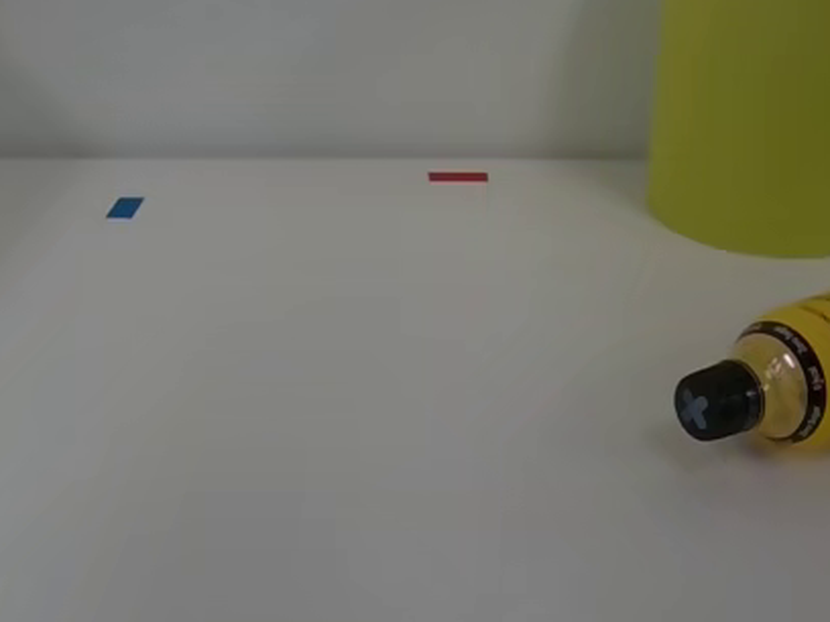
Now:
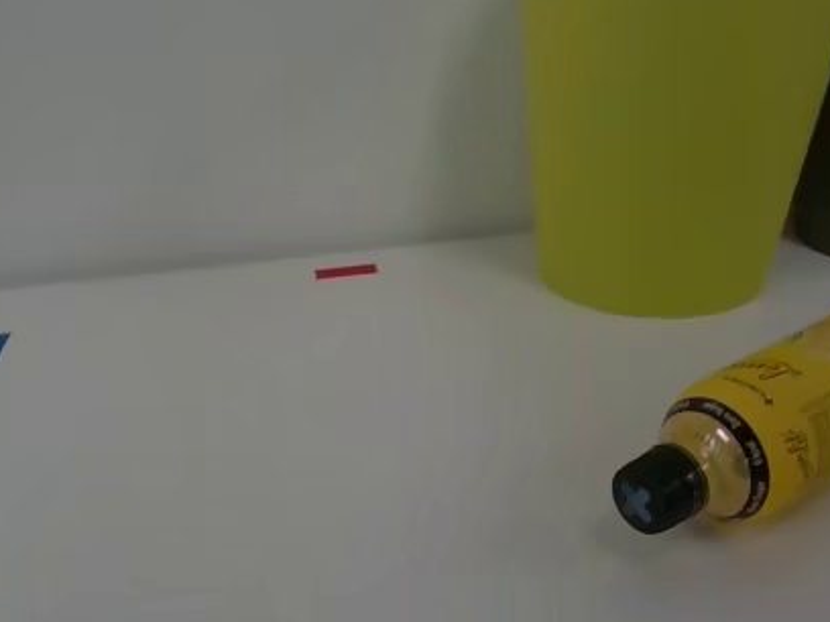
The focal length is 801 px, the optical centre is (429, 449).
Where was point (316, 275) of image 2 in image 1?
[428, 177]
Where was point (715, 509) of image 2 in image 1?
[768, 428]
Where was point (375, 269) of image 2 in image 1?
[486, 178]
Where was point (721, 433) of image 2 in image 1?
[787, 359]
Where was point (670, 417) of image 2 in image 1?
[743, 337]
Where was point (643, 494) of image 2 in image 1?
[702, 402]
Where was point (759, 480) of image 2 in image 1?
[815, 405]
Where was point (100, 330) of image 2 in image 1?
[224, 205]
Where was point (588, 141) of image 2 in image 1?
[713, 68]
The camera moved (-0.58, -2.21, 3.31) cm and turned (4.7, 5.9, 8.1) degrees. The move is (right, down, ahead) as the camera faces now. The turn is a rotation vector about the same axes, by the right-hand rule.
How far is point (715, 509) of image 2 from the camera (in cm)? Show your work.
In image 1: (768, 428)
Lens distortion: small
Without the rotation = (768, 428) rotated by (-4.7, -5.9, -8.1) degrees = (673, 453)
Parallax in y = 453 - 509 = -56 px
Pixels from centre = 453 - 449 = 4 px
Depth = (focal length · move down - pixels from centre · move ahead) / parallax = (801 · (-2.21) - 4 · 3.31) / (-56) = (-1770.21 - 13.24) / (-56) = -1783.45 / (-56) = 31.8 cm
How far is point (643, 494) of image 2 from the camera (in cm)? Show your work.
In image 1: (702, 402)
Lens distortion: small
Without the rotation = (702, 402) rotated by (-4.7, -5.9, -8.1) degrees = (608, 437)
Parallax in y = 437 - 494 = -57 px
Pixels from centre = 437 - 449 = -12 px
Depth = (focal length · move down - pixels from centre · move ahead) / parallax = (801 · (-2.21) - (-12) · 3.31) / (-57) = (-1770.21 - (-39.72)) / (-57) = -1730.49 / (-57) = 30.4 cm
